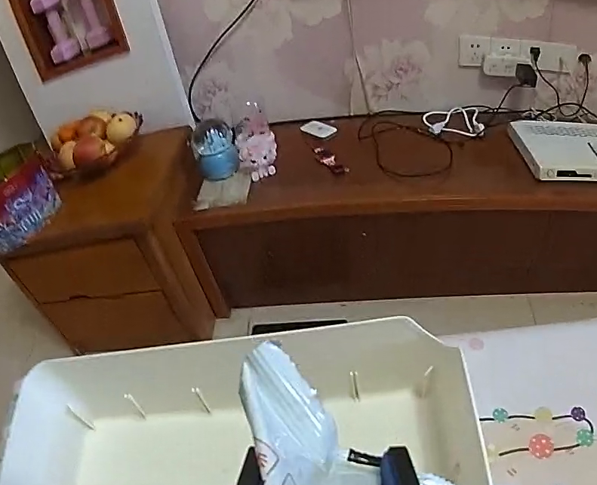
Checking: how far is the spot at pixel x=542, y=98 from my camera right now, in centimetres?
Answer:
115.2
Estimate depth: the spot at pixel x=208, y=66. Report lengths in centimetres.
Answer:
119.8
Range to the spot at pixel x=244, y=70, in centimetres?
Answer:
120.4
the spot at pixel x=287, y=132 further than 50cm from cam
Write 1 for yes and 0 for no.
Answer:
1
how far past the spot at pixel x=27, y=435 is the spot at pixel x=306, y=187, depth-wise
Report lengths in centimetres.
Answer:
78.4
